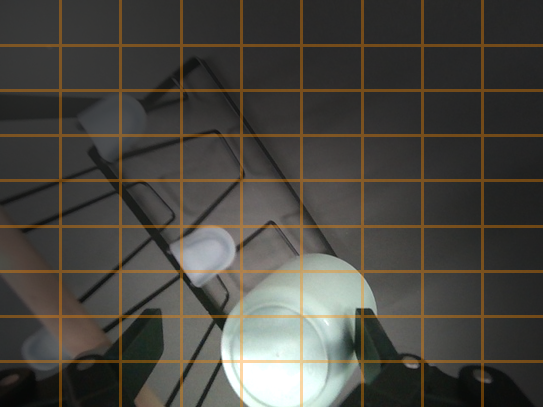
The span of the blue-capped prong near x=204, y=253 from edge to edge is 2.5 cm.
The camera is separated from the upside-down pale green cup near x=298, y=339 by 14.4 cm.
